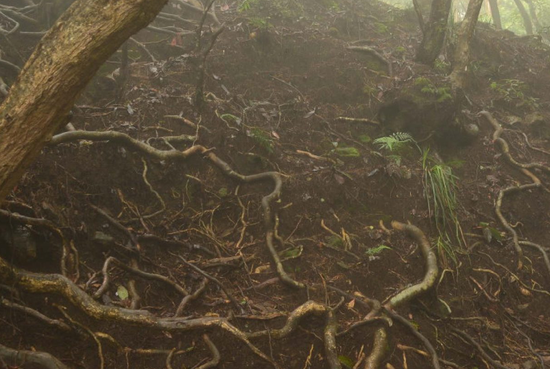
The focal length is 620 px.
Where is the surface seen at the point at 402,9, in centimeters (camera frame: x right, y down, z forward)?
(237, -323, 1140)

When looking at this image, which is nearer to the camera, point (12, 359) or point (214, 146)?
point (12, 359)

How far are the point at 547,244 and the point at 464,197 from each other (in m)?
0.96

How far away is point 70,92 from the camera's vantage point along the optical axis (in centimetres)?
363

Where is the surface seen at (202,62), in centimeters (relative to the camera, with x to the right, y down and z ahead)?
(-73, -125, 640)

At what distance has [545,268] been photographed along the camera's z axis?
5.85m

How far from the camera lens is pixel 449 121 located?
709 centimetres

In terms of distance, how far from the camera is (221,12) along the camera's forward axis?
9.69 meters

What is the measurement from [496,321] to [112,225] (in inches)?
130

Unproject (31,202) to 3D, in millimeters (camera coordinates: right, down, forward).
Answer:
(-1797, 132, 4684)

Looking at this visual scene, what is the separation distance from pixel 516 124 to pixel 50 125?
6.41m

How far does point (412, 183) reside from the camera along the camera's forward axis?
6.25 meters

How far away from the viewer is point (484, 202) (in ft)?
21.3

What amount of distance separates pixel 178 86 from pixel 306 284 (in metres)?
3.11

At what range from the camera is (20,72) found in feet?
11.6

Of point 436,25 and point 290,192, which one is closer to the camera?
point 290,192

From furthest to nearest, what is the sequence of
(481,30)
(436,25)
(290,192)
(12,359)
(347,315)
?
1. (481,30)
2. (436,25)
3. (290,192)
4. (347,315)
5. (12,359)

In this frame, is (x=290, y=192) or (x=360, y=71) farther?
(x=360, y=71)

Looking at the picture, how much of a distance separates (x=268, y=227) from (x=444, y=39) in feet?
16.5

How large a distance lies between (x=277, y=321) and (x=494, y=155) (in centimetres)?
403

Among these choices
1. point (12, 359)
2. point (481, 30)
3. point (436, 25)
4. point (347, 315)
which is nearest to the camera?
point (12, 359)

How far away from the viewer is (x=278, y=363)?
167 inches

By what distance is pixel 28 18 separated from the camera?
25.0 feet
